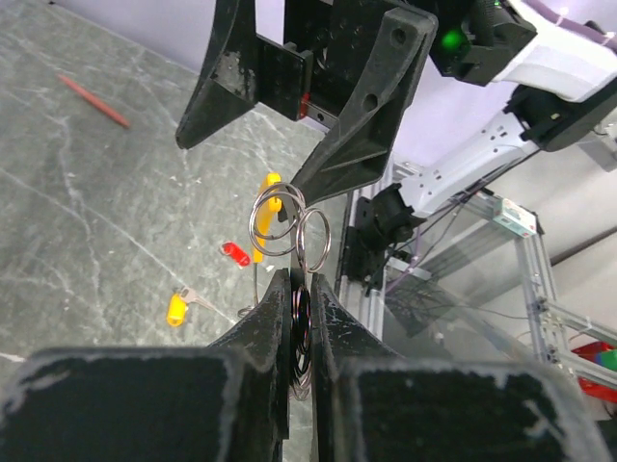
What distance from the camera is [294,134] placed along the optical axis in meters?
0.814

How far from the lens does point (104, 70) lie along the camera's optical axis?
0.685m

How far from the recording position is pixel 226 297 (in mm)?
570

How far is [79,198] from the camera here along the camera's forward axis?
551 mm

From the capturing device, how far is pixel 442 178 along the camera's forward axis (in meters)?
0.566

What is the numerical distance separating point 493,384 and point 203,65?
0.254 m

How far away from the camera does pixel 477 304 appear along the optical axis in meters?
1.172

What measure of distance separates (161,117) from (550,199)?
3.650ft

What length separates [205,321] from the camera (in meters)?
0.539

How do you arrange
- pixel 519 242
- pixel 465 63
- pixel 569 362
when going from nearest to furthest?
pixel 465 63
pixel 569 362
pixel 519 242

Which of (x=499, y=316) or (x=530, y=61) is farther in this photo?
(x=499, y=316)

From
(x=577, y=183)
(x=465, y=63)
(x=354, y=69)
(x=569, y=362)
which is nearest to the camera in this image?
(x=354, y=69)

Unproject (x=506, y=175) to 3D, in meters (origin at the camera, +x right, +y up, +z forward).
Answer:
(0.572, 0.166, 1.079)

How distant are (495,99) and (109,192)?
75.0cm

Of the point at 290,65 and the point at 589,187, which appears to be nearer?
the point at 290,65

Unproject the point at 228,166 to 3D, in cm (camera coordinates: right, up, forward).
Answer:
(-14.5, 12.4, 69.6)

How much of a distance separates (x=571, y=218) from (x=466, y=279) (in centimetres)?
38.2

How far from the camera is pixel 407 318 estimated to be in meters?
0.825

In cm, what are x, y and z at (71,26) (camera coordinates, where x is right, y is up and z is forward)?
(-44.5, 39.1, 70.4)

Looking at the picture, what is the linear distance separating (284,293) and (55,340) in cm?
46.0

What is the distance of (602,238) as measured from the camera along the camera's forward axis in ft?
4.130

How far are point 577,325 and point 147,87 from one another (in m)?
1.081

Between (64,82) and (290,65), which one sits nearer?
(290,65)
